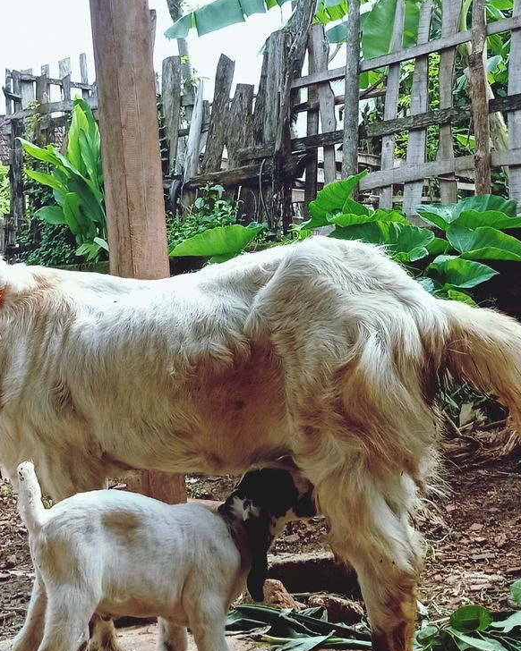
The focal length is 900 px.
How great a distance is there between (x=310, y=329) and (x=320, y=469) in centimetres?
42

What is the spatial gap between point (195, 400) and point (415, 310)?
754mm

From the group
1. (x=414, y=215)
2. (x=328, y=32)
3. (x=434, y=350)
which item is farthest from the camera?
(x=328, y=32)

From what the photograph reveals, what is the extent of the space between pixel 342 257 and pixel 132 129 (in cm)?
141

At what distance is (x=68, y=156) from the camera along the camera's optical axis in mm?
10380

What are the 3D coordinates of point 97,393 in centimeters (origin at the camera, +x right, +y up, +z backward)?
(-56, -23, -307)

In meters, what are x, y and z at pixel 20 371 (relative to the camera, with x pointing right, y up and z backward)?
(-0.86, -0.16, -3.17)

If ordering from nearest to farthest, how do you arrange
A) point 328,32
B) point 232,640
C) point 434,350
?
point 434,350
point 232,640
point 328,32

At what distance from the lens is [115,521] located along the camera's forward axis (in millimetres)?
2537

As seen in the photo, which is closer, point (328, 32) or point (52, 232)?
point (52, 232)

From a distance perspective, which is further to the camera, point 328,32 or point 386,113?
point 328,32

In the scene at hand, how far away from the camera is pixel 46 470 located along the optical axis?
3128mm

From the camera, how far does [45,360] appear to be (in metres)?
3.17

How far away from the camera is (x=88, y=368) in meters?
3.09

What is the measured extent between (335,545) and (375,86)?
737 centimetres

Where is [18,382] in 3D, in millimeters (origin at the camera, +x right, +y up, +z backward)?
(-862, -202, -3166)

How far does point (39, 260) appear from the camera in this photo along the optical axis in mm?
11391

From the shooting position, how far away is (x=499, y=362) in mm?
2704

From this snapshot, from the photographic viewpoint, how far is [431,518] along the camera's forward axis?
487 cm

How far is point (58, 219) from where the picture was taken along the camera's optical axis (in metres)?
10.6

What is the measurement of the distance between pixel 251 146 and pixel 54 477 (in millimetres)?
7007

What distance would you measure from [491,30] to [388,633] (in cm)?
600

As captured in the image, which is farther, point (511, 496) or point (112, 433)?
point (511, 496)
